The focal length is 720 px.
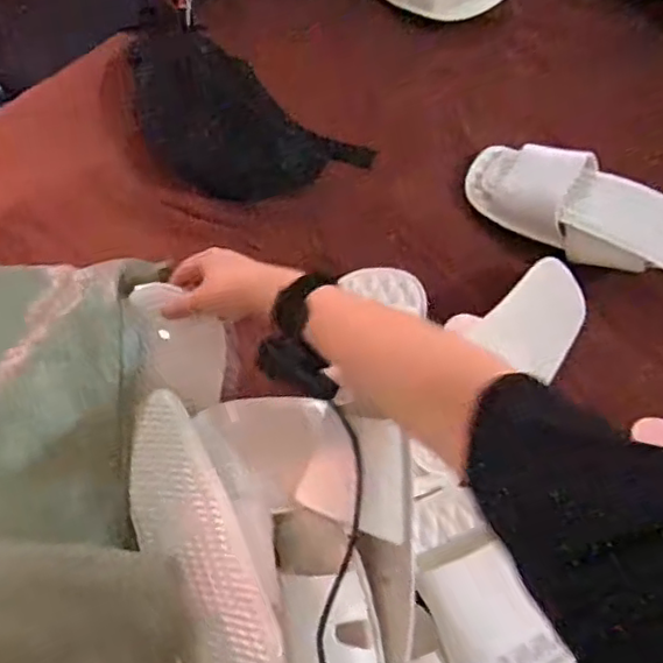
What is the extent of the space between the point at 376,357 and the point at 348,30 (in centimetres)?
64.8

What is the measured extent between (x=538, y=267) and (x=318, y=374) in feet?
0.957

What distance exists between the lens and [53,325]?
61.5 centimetres

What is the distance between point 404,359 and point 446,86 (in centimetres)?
58.1

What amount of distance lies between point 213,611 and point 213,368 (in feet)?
0.713

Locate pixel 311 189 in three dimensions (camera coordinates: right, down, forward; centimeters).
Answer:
(-2.5, -16.4, 83.5)

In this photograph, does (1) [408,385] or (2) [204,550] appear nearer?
(1) [408,385]

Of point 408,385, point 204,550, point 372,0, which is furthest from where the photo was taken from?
point 372,0

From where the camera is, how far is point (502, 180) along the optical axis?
0.801 metres

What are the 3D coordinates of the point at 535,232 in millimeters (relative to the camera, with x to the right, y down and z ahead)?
(213, -104, 774)

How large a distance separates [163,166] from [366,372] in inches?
19.29

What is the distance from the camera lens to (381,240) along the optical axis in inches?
31.90

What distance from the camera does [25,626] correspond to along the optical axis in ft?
1.561

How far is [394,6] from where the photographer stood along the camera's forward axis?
36.72 inches

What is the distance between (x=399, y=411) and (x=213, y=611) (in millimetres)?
224

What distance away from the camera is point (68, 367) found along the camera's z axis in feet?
2.017

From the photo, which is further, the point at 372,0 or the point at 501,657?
the point at 372,0

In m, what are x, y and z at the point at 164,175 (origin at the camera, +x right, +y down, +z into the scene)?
(-0.200, -0.186, 0.852)

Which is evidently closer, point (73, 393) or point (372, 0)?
point (73, 393)

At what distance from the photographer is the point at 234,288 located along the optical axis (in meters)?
0.625

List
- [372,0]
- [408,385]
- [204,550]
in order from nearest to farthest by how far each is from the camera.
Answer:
1. [408,385]
2. [204,550]
3. [372,0]

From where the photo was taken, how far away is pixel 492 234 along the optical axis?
0.795 meters

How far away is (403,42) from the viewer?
94.6 centimetres
